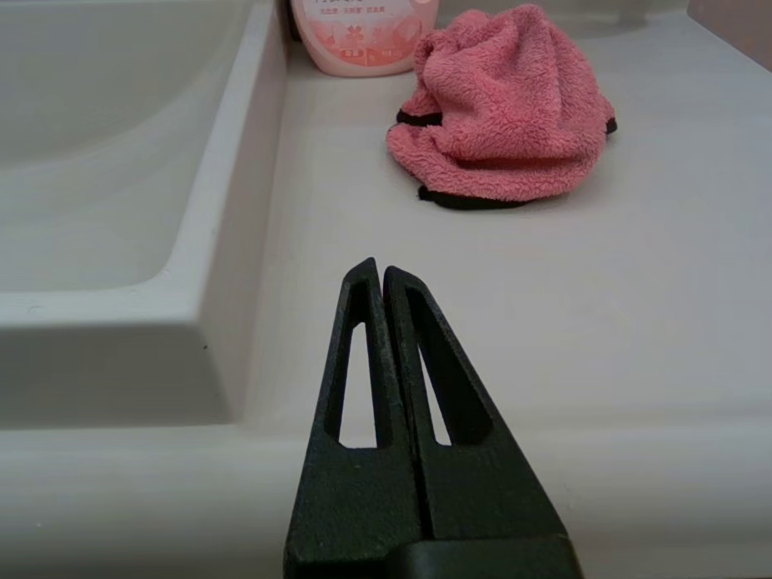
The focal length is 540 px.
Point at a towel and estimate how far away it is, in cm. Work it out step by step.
Position in the image: (503, 109)
Edges: (404, 169), (587, 60)
Apparent span = √((587 - 404)² + (169 - 60)²) = 213 px
Actual span ≈ 12.1 cm
Distance = focal length × actual span / apparent span = 540 × 12.1 / 213 = 30.7 cm
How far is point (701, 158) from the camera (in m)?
0.325
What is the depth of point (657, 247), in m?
0.273
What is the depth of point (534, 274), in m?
0.262
